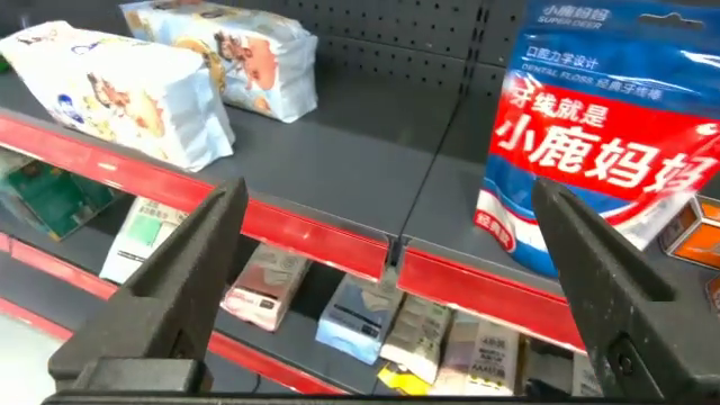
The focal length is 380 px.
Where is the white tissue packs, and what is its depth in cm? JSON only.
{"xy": [124, 96], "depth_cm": 33.8}
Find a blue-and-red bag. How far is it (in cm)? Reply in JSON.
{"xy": [609, 134], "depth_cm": 24.9}
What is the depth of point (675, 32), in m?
0.21
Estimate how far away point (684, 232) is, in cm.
30.7
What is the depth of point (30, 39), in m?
0.37
